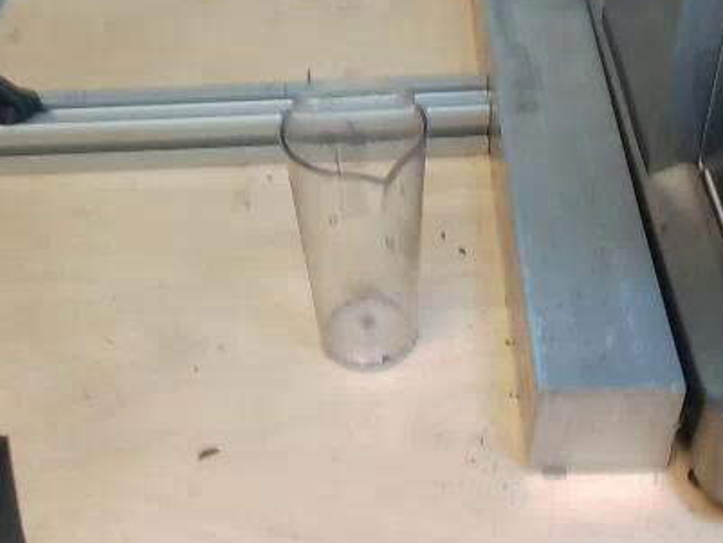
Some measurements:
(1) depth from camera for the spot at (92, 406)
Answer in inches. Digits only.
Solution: 17.0
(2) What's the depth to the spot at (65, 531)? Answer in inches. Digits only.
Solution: 15.5
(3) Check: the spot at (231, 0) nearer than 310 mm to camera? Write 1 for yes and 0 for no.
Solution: 0
